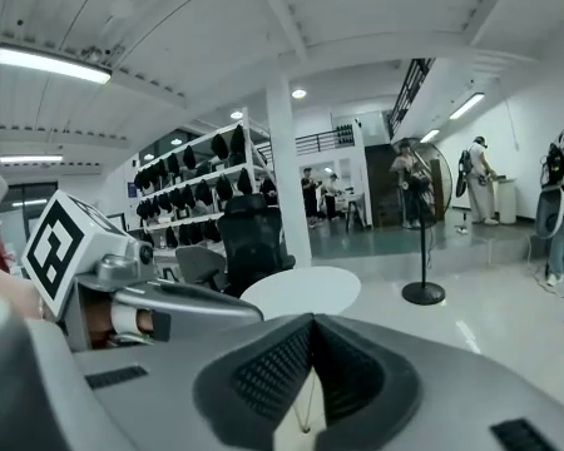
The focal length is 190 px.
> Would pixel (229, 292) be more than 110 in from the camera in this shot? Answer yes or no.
no
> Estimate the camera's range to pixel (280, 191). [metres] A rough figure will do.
2.19 m
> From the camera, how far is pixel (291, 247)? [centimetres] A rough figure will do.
229 cm
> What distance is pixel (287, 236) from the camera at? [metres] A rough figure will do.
2.26 m
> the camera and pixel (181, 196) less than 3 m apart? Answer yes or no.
yes
